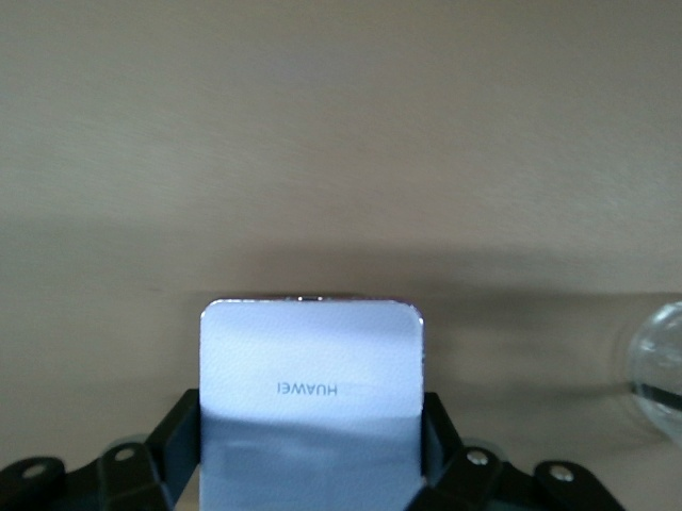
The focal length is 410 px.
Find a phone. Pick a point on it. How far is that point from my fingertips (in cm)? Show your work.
Where the fingertips would meet: pixel (316, 407), depth ~ 16.4 cm
Phone: pixel (311, 380), depth ~ 13.7 cm
Ahead = object depth - fingertip depth = 13.7 - 16.4 = -2.7 cm
Right of the fingertips ~ 0.0 cm
Down from the fingertips ~ -1.9 cm
Straight-line distance = sqrt(ahead**2 + right**2 + down**2) = sqrt((-2.7)**2 + 0.0**2 + (-1.9)**2) = 3.3 cm
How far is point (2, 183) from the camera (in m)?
0.157
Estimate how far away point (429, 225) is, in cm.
16.5
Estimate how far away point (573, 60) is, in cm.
16.2
